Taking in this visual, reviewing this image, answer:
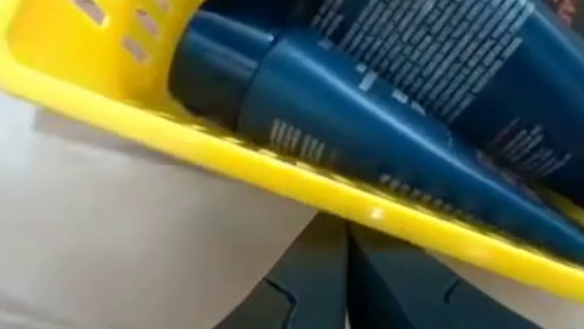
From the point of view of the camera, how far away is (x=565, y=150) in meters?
0.129

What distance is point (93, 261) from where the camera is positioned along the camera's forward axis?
5.83 inches

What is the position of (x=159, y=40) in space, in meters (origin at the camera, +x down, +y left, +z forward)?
(-0.028, 0.030, 0.127)

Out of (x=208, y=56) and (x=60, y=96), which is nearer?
(x=60, y=96)

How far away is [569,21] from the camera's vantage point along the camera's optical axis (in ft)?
0.457

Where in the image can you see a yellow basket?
(79, 79)

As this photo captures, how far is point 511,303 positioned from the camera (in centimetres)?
15.4

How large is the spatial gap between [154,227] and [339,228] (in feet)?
0.233

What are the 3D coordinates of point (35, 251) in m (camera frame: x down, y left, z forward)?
(0.022, 0.066, 0.147)

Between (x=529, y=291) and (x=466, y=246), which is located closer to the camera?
(x=466, y=246)

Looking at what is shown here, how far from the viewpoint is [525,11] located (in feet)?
0.395

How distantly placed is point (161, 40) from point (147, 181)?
0.041m

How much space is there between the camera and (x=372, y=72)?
0.121m

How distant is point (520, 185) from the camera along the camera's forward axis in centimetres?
13.0

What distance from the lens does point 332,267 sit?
0.079 meters

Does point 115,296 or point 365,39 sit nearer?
point 365,39

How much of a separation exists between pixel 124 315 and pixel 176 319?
0.013m

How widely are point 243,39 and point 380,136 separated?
3.4 cm
